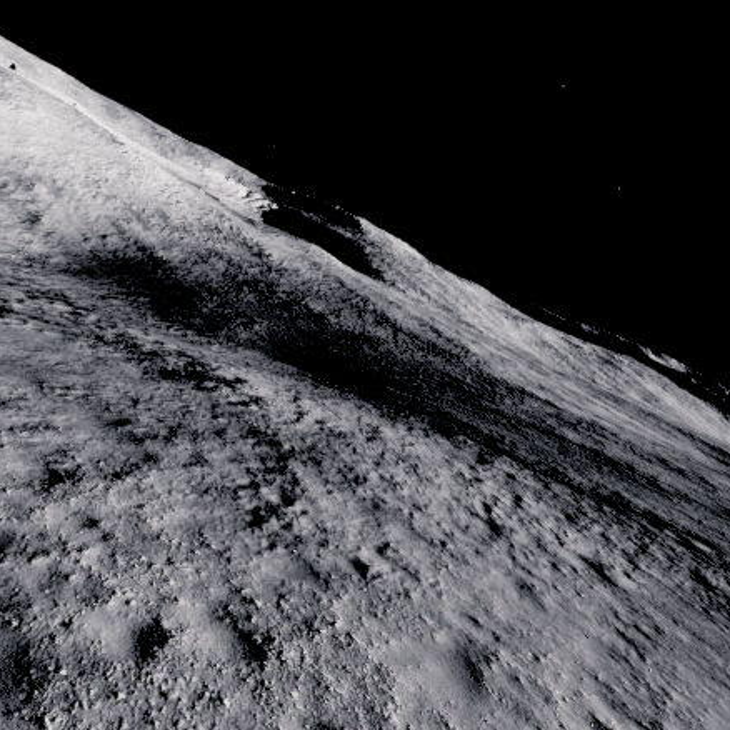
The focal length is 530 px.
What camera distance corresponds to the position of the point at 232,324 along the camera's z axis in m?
58.5

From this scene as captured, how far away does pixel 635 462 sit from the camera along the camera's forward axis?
4595 cm

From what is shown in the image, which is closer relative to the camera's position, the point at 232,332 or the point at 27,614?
the point at 27,614

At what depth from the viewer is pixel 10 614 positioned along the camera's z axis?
4900 millimetres

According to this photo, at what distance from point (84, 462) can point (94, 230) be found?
77098 millimetres

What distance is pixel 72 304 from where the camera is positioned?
126ft

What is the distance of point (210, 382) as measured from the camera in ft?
69.4

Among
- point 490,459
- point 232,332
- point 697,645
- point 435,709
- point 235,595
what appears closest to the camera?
point 435,709

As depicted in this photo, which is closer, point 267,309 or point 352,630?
point 352,630

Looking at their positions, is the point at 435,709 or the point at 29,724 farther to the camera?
the point at 435,709

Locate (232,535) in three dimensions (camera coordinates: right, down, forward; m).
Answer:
(-1.98, 2.61, 8.11)

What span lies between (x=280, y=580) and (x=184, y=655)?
222 centimetres

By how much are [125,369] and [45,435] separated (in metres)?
8.40

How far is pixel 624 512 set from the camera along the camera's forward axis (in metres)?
24.6

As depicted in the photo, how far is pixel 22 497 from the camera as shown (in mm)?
6932

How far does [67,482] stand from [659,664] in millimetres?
10685

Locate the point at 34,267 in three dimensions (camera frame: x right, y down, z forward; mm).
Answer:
(-31761, -9215, 54058)

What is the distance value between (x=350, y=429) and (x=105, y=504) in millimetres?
14558

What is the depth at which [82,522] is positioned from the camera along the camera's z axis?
688cm

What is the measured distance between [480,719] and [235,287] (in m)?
76.5

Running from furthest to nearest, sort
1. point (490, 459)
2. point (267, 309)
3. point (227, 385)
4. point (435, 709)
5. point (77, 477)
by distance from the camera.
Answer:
point (267, 309)
point (490, 459)
point (227, 385)
point (77, 477)
point (435, 709)

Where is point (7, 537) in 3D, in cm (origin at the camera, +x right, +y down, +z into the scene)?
(-387, 190, 599)

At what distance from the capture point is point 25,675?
14.1 ft
